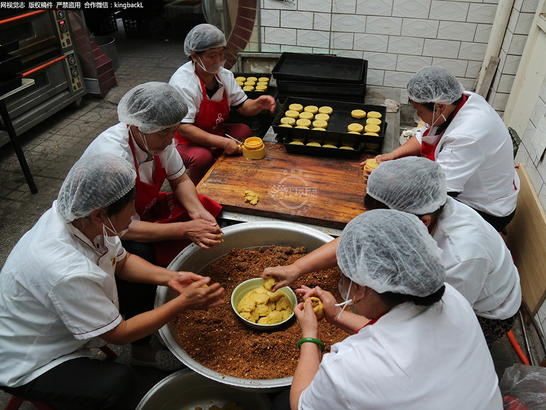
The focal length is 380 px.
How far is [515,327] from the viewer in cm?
269

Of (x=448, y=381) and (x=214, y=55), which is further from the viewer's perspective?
(x=214, y=55)

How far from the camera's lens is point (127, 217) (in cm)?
163

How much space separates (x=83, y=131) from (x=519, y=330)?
18.0 feet

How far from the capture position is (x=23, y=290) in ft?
5.05

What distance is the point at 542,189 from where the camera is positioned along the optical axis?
8.62ft

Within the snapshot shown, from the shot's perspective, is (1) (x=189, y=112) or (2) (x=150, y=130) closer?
(2) (x=150, y=130)

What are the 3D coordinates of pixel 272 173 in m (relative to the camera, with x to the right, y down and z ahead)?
(-0.01, -0.25, 2.98)

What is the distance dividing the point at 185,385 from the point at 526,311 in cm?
236

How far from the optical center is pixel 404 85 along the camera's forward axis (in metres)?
4.99

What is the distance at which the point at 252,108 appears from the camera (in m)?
3.67

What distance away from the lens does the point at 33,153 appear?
4813mm

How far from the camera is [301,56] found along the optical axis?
457cm

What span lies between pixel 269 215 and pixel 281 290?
24.3 inches

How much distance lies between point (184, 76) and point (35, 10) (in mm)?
3051

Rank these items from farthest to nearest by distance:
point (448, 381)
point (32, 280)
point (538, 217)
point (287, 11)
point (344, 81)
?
point (287, 11) → point (344, 81) → point (538, 217) → point (32, 280) → point (448, 381)

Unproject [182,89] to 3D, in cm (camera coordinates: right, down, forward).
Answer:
(-73, -94, 308)

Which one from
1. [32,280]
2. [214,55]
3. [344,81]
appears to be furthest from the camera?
[344,81]

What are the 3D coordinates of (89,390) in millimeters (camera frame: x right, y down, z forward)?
(-821, 827, 1690)

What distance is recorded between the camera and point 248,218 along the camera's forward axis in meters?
2.64

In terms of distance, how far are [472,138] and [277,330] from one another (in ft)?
5.24

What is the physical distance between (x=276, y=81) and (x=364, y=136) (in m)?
1.46

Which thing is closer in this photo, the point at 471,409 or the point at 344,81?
the point at 471,409
